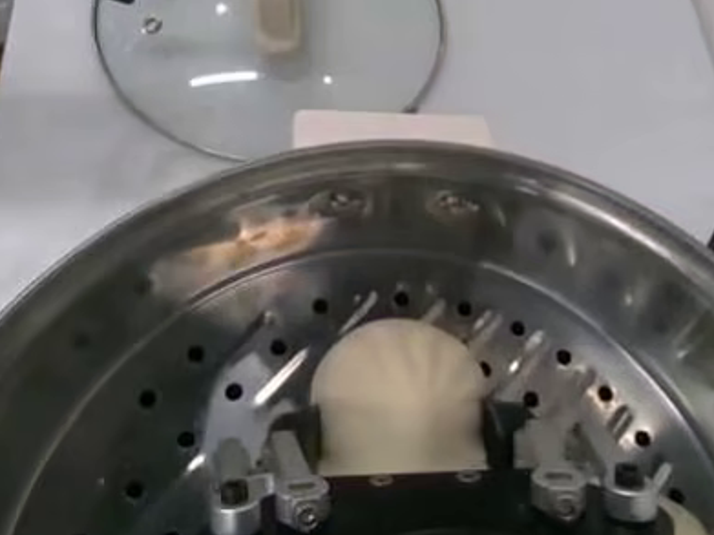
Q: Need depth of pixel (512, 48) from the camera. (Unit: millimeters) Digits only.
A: 500
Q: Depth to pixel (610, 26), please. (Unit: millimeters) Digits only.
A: 524
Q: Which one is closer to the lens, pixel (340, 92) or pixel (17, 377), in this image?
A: pixel (17, 377)
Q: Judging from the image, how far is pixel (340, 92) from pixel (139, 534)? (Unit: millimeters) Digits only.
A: 329
